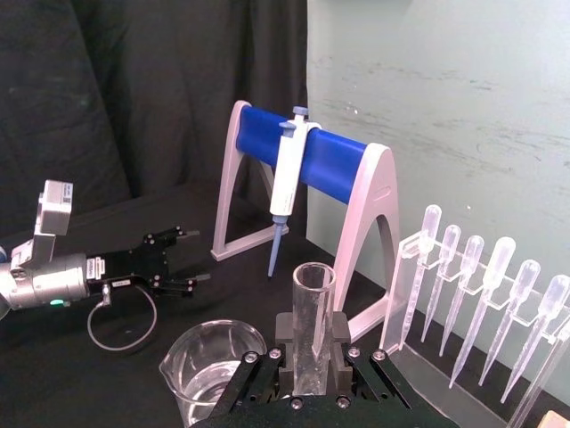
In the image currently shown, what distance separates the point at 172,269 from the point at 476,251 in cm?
49.3

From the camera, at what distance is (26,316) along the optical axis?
1.746ft

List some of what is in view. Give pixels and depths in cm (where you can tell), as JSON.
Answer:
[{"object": "test tube", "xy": [313, 312], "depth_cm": 13.9}, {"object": "beaker", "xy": [215, 369]}]

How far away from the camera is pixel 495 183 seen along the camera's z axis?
0.668 metres

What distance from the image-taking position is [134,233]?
737 millimetres

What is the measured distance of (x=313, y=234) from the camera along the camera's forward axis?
1193 millimetres

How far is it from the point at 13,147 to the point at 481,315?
2.720ft

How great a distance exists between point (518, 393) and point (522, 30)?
0.541m

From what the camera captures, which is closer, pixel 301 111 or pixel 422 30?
pixel 301 111

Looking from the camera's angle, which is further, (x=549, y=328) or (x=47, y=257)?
(x=47, y=257)

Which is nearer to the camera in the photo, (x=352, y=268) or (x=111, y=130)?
(x=352, y=268)

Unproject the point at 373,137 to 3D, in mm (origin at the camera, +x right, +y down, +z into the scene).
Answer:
(218, -188, 857)

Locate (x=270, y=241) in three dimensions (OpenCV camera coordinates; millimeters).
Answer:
(-28, 53, 708)

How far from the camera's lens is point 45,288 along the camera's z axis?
40.7 centimetres

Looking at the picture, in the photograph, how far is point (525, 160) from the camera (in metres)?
0.616

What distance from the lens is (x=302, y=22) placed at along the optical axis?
2.731ft

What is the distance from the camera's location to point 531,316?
28.7 cm

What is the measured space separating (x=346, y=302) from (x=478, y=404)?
8.45 inches
